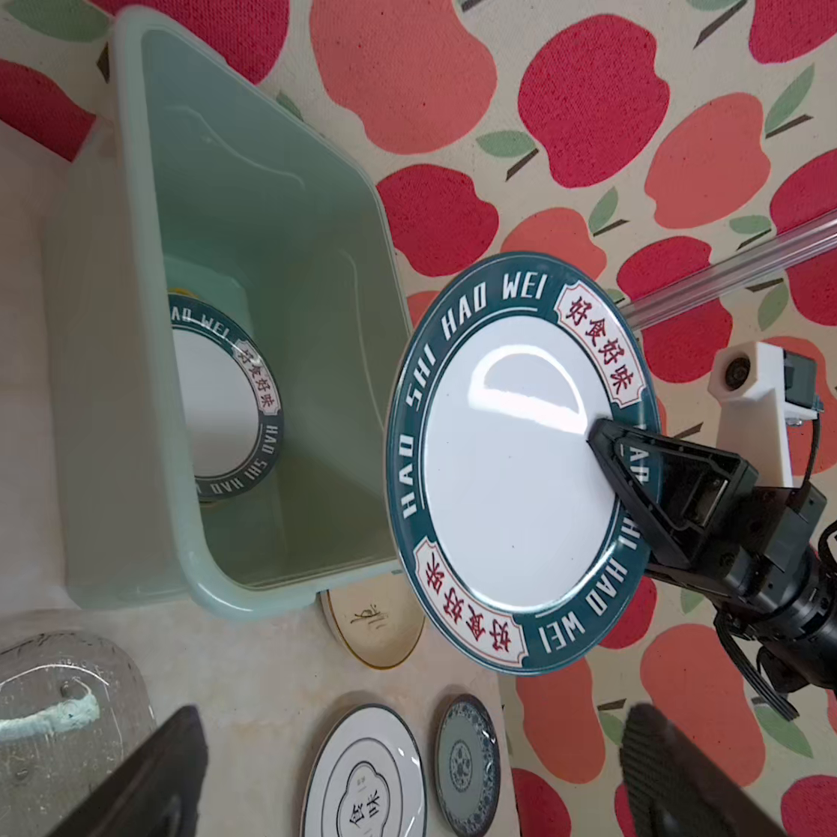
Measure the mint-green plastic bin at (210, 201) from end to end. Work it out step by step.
True span ≈ 35.5 cm
Opposite edges: (217, 55), (237, 616)
Apparent span = sqrt((237 - 217)^2 + (616 - 55)^2) = 561 px
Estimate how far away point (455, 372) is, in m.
0.22
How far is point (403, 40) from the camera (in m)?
0.43
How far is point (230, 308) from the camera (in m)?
0.55
